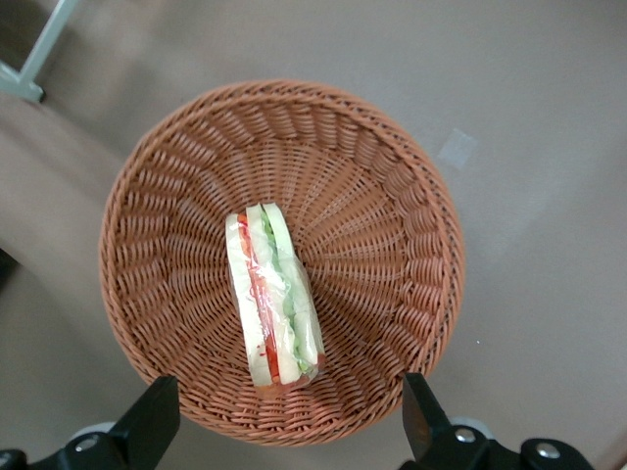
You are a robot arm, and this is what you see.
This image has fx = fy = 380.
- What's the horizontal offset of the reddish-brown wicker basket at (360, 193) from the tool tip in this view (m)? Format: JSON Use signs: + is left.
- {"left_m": -0.051}
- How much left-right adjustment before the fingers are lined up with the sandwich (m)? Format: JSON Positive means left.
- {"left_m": 0.015}
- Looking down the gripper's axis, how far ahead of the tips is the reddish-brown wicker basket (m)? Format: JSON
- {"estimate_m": 0.182}
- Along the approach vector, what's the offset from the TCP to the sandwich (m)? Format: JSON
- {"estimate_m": 0.098}
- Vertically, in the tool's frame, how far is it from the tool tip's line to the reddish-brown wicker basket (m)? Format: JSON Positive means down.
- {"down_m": -0.065}
